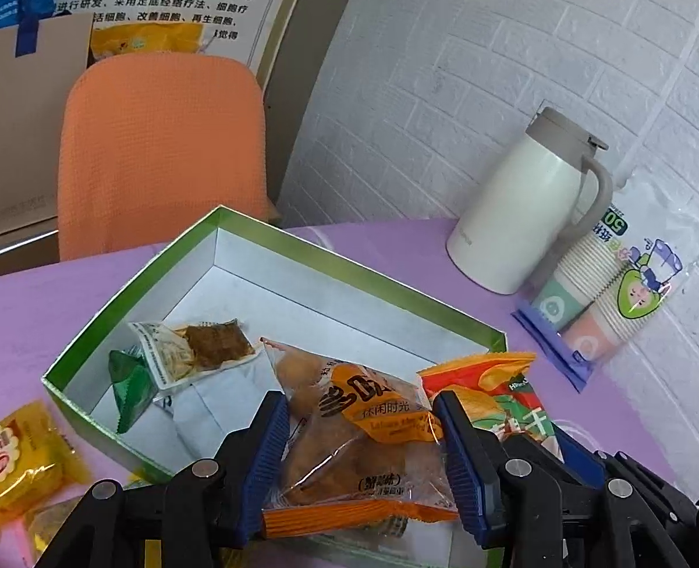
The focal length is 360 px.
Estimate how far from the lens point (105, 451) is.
16.1 cm
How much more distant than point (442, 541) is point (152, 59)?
20.7 cm
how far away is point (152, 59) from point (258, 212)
34.0 cm
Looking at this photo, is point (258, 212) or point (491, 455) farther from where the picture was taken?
point (258, 212)
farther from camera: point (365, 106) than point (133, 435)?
yes
